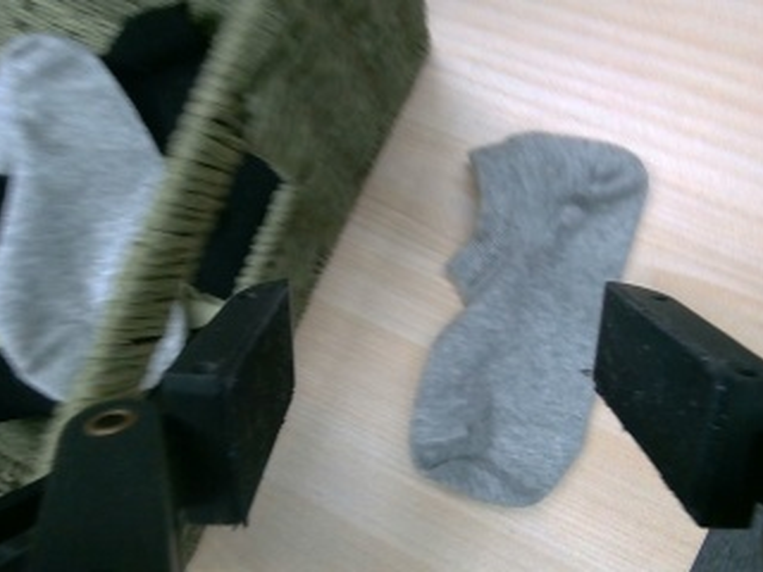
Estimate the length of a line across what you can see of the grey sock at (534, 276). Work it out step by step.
Physical size: about 14.8 cm
Opposite edges: (484, 498), (567, 138)
Size in pixels = sqrt((567 - 484)^2 + (498 - 138)^2) = 369 px
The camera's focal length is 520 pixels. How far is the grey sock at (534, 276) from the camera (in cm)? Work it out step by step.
Distance from the camera = focal length * physical size / size in pixels = 520 * 14.8 / 369 = 20.9 cm
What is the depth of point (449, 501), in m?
0.213
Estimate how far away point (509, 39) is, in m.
0.216
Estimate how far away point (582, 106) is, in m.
0.211
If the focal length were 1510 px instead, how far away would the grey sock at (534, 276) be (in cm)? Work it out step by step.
Distance from the camera = focal length * physical size / size in pixels = 1510 * 14.8 / 369 = 60.6 cm
